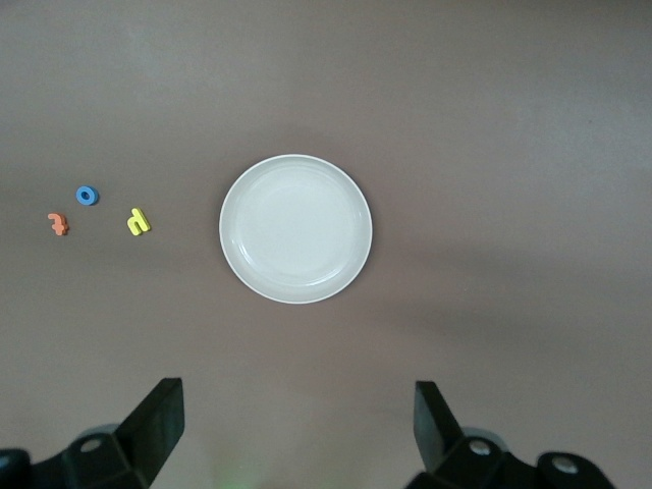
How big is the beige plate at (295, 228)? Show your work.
Actual size ~ 20.0 cm
Edges: (219, 229), (372, 229)
Apparent size = 372 - 219 = 153 px
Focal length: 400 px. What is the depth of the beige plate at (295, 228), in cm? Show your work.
Depth = focal length * actual size / apparent size = 400 * 20.0 / 153 = 52.3 cm
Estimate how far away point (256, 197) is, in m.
0.52
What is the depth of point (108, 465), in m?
0.10
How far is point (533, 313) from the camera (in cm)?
55.9
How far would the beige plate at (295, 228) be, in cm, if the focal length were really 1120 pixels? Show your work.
Depth = focal length * actual size / apparent size = 1120 * 20.0 / 153 = 146.4 cm
